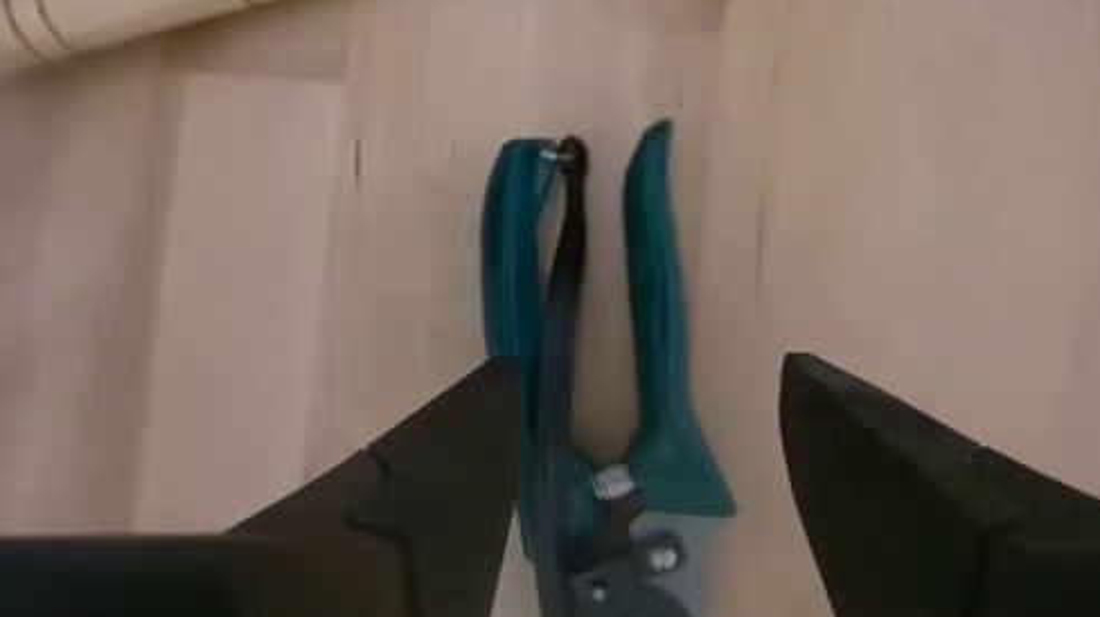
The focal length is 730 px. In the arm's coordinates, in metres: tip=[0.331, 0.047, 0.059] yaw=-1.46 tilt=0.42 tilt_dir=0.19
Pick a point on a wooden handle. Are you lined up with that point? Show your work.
Wooden handle: at (55, 19)
Going straight down, the gripper lands at: (642, 358)
Gap right in the picture ≈ -0.133 m
Gap up in the picture ≈ 0.077 m
Picture right, in the arm's axes = (cos(yaw), sin(yaw)) = (cos(-1.46), sin(-1.46)) = (0.111, -0.994)
Picture up, in the arm's axes = (-sin(yaw), cos(yaw)) = (0.994, 0.111)
Move = gap right × picture right + gap up × picture up = -0.133 × (0.111, -0.994) + 0.077 × (0.994, 0.111) = (0.062, 0.141) m
New position = tip + move = (0.331, 0.047) + (0.062, 0.141) = (0.393, 0.188) m
Length of the move = √(0.062² + 0.141²) = 0.154 m
Lined up (within 0.02 m)? 0.154 ≥ 0.02, so no
